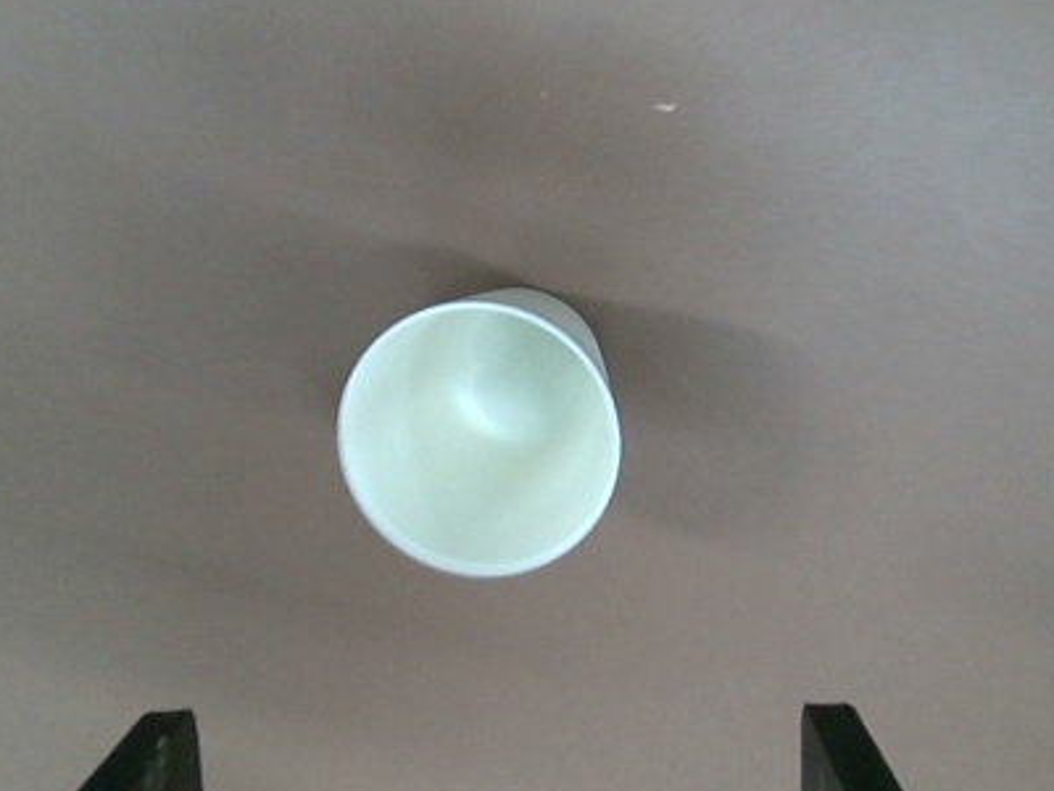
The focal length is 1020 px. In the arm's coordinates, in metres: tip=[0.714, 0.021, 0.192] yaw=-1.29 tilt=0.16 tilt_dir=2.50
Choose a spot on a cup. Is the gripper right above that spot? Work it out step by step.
Cup: pixel (475, 410)
Spot straight below the gripper: (583, 461)
Gap right in the image ≈ -0.043 m
Gap up in the image ≈ -0.002 m
Image right, in the arm's axes = (cos(yaw), sin(yaw)) = (cos(-1.29), sin(-1.29)) = (0.277, -0.961)
Image up, in the arm's axes = (-sin(yaw), cos(yaw)) = (0.961, 0.277)
Move = gap right * image right + gap up * image up = -0.043 * (0.277, -0.961) + (-0.002) * (0.961, 0.277) = (-0.014, 0.041) m
New position = tip + move = (0.714, 0.021) + (-0.014, 0.041) = (0.700, 0.062) m
Length of the move = sqrt((-0.014)^2 + 0.041^2) = 0.043 m
Lined up (within 0.02 m)? 0.043 >= 0.02, so no
